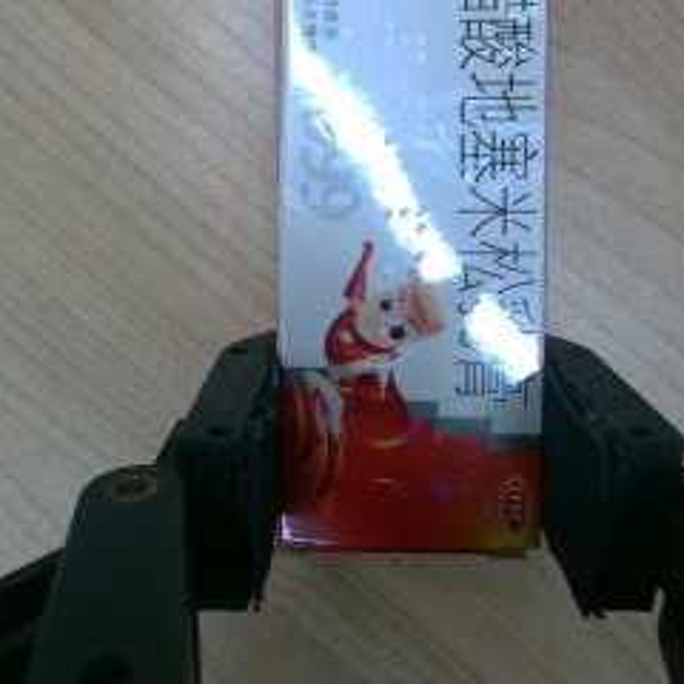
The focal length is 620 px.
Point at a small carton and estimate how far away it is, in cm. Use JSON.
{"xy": [414, 75], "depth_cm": 8.8}
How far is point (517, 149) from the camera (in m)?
0.088
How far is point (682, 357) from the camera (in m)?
0.121
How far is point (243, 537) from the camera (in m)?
0.073
